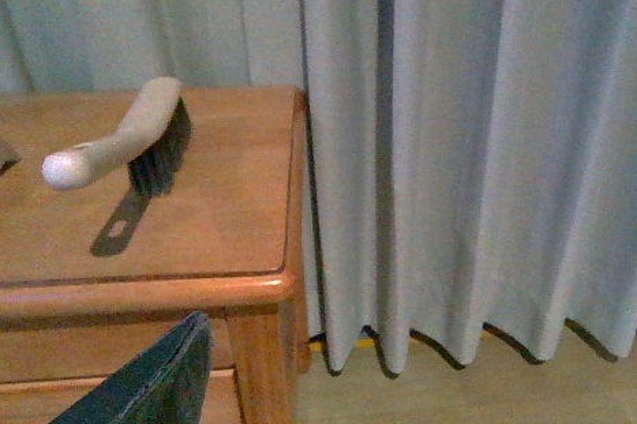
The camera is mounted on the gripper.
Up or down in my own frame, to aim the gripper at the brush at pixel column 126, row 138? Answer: down
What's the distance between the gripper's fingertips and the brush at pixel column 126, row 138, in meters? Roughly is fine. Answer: 0.35 meters
